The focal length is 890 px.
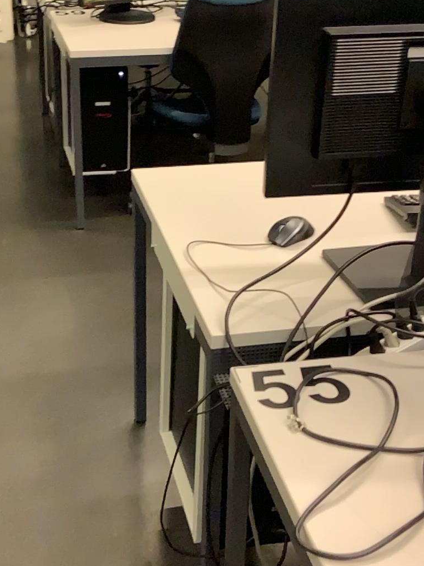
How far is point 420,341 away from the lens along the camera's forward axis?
4.84ft

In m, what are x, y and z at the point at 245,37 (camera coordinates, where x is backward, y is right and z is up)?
(-3.17, 0.12, 0.89)

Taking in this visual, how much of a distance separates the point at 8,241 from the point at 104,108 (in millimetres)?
685

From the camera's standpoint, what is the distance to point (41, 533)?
2049 millimetres

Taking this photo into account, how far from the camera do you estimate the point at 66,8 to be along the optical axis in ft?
12.6

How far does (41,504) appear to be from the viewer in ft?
7.01

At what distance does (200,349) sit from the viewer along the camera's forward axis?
1511 mm

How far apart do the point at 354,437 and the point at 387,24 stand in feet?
2.22

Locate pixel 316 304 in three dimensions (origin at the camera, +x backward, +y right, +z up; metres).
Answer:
(-1.54, 0.18, -0.04)

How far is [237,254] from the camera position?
67.3 inches

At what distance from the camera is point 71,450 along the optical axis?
7.63 feet

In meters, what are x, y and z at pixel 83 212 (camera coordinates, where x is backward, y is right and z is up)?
(-3.68, -0.54, 0.30)

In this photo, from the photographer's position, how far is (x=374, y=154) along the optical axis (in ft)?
5.03

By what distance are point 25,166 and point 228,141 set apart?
1.28m

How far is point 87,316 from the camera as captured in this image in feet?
9.65

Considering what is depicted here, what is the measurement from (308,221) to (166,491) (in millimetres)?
784
